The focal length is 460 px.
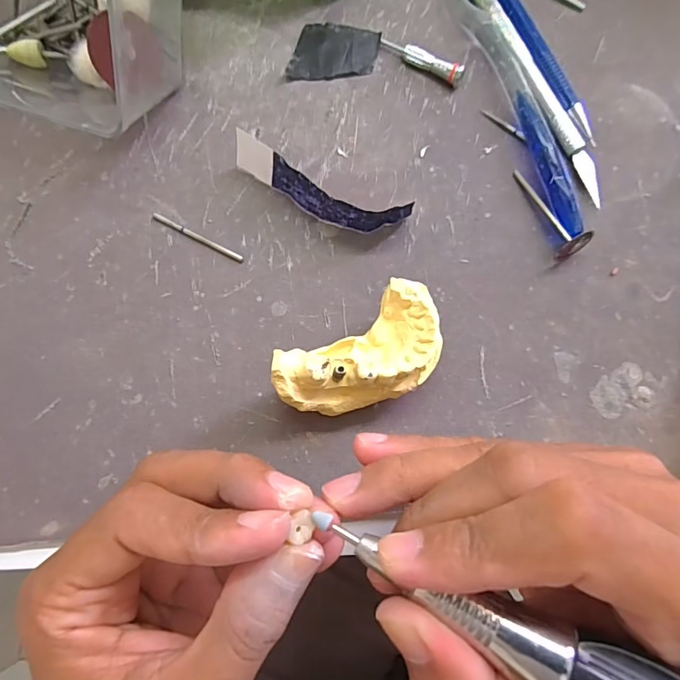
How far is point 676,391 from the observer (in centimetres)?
19.7

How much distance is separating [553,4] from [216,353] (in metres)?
0.237

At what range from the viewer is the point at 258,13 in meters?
0.235

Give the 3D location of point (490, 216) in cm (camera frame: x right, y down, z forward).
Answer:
(6.7, -5.4, 21.3)

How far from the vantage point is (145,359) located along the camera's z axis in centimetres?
19.1

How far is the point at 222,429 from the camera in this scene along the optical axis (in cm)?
18.5

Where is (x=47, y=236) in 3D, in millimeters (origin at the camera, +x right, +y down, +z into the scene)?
(-127, -44, 202)

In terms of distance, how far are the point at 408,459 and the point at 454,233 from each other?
0.118 m

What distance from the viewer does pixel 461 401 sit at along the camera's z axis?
0.192m

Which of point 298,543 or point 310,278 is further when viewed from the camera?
point 310,278

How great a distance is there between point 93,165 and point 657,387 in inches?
10.39

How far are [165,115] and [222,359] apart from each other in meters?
0.118

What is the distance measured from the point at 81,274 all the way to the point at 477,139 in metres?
0.188

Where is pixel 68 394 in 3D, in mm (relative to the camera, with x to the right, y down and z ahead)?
(-112, 23, 186)

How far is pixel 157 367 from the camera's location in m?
0.190

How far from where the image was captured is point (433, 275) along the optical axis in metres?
0.205

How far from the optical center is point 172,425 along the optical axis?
18.5 cm

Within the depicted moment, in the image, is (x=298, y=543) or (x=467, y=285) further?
(x=467, y=285)

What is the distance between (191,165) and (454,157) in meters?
0.120

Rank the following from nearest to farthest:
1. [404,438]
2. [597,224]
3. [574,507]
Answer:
[574,507] → [404,438] → [597,224]

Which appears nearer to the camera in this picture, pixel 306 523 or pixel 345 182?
pixel 306 523

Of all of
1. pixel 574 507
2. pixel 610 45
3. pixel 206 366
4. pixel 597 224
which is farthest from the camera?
pixel 610 45

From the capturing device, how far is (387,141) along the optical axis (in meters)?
0.220
